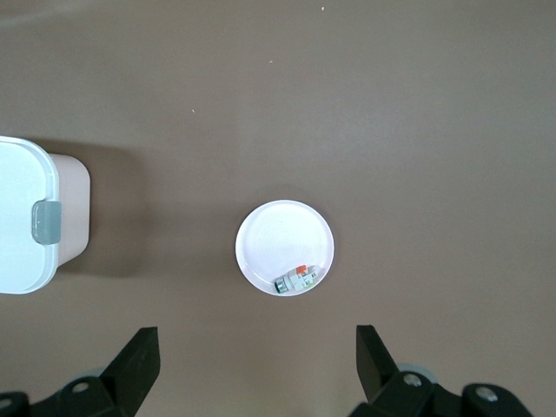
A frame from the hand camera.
Q1. From where this photo was taken, how far away is the white plate at (278, 235), in centimeters?
A1. From the lens, the white plate at (278, 235) is about 64.2 cm away.

Q2. From where this photo was taken, how far away is pixel (375, 122), in centimeters?
A2. From the lens, pixel (375, 122) is about 61.5 cm away.

Q3. From where this photo was taken, how far away is pixel (423, 34), in centimeters?
A3. From the lens, pixel (423, 34) is about 59.4 cm away.

Q4. From where this photo was taken, how far away is pixel (191, 175), in centimeters?
A4. From the lens, pixel (191, 175) is about 63.6 cm away.

